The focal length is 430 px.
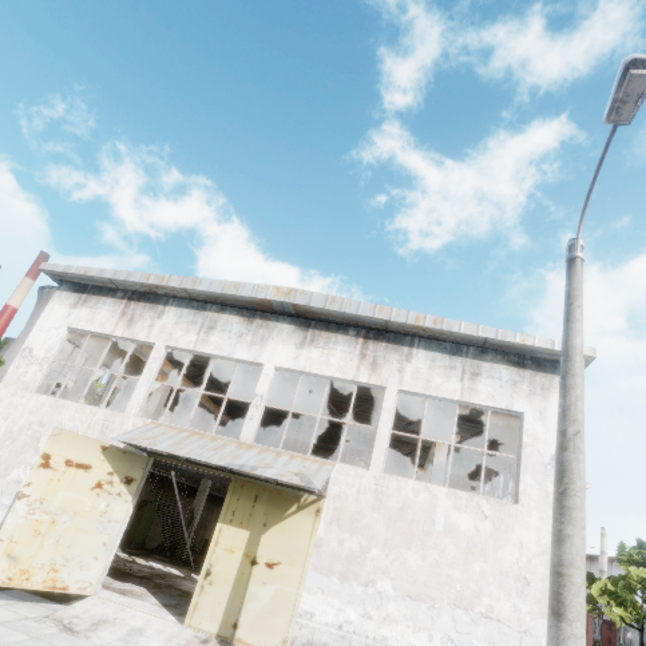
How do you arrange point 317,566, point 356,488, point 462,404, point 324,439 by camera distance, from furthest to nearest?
point 324,439
point 462,404
point 356,488
point 317,566

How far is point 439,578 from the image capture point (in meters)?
10.4

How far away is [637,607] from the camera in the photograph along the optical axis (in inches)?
1345

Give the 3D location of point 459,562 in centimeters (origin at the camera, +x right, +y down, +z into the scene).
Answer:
(354, 626, 1056)

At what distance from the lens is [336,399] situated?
22.4 m

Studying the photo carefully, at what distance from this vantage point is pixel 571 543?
5.11 meters

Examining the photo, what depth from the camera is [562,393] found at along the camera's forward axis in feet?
20.3

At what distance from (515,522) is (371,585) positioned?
13.6 ft

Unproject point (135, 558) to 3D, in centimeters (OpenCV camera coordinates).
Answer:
(-887, 1127, 1976)

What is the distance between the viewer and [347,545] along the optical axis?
11.1 metres

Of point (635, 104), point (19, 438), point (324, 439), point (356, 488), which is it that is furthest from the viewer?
point (324, 439)

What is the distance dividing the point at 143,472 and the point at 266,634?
5.84 meters

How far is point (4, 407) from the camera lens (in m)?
14.7

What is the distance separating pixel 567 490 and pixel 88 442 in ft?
39.0

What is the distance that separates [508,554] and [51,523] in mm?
11941

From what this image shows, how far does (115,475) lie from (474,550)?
10230 millimetres

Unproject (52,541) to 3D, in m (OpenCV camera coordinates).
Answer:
(-7.06, 5.76, 10.99)

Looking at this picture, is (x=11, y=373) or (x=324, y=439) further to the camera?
(x=324, y=439)

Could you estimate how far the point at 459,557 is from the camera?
34.9ft

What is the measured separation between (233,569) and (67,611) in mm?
4060

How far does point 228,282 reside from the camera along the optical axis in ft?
50.2

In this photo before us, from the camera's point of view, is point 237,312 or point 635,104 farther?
point 237,312

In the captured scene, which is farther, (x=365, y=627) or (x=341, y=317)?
(x=341, y=317)
